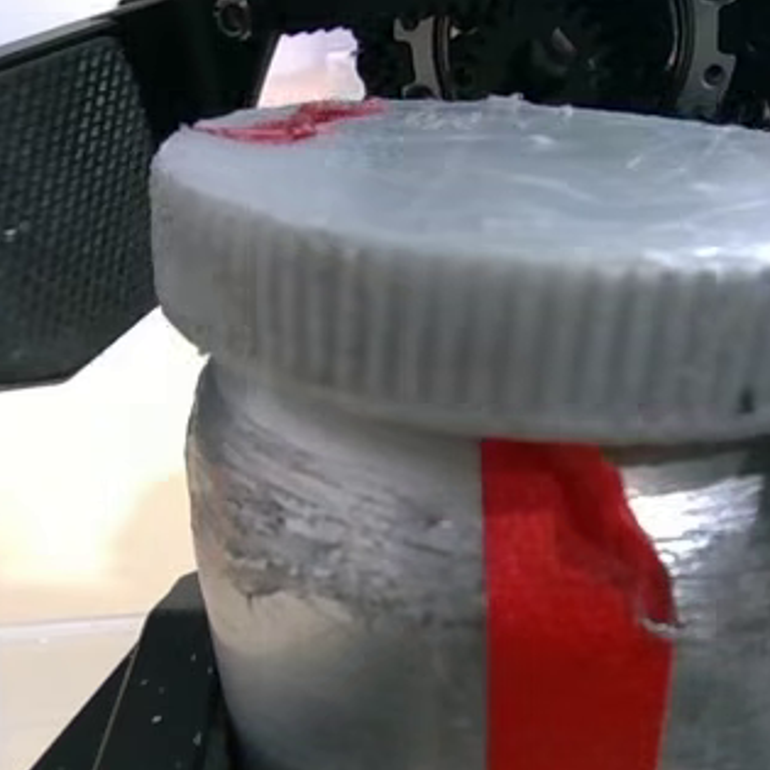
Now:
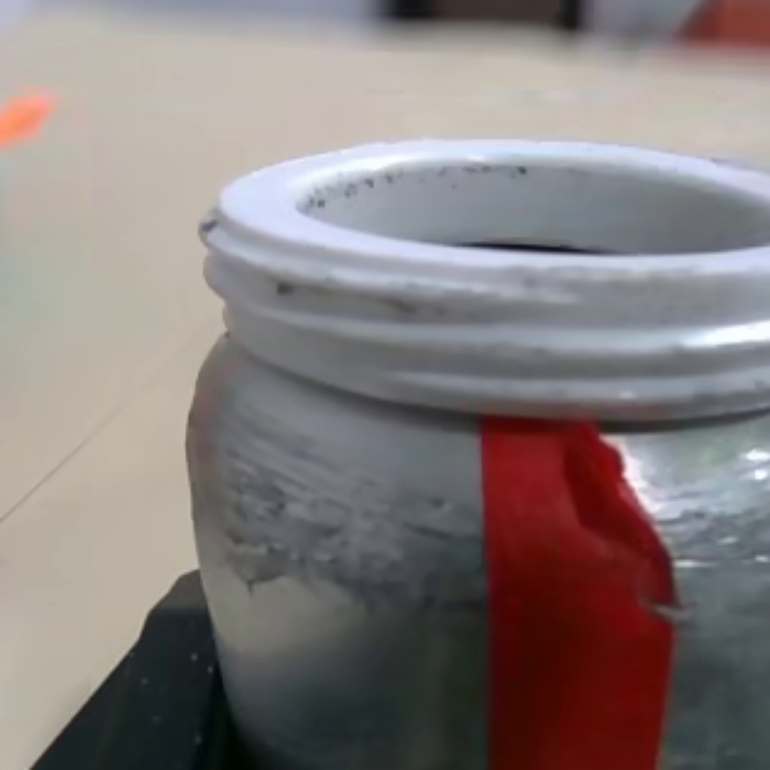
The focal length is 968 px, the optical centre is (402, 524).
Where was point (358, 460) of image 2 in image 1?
moved
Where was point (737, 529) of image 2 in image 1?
moved
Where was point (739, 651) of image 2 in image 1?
on the gripper
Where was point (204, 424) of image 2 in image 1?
on the gripper
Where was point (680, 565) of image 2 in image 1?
moved
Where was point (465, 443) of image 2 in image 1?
moved
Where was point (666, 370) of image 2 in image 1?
moved
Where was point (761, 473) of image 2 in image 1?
moved
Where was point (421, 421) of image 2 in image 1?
moved
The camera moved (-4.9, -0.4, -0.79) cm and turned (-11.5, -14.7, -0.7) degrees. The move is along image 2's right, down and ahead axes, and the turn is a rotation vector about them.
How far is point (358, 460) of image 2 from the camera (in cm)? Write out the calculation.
Same point in image 1: it moved, so can't triangulate
Estimated depth ≈ 5.5 cm
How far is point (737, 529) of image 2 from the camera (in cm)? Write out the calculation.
Same point in image 1: it moved, so can't triangulate
Estimated depth ≈ 5.5 cm
